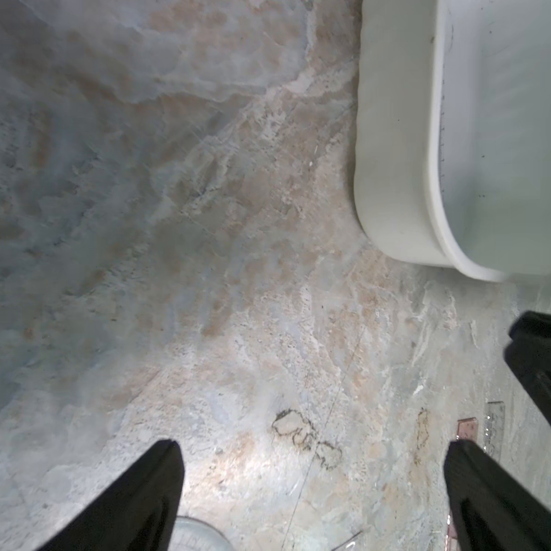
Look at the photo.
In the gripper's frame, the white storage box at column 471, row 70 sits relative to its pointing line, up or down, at 118 millimeters up.
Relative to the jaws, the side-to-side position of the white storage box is 129 millimeters to the right.
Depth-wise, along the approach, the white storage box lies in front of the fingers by 235 millimeters.
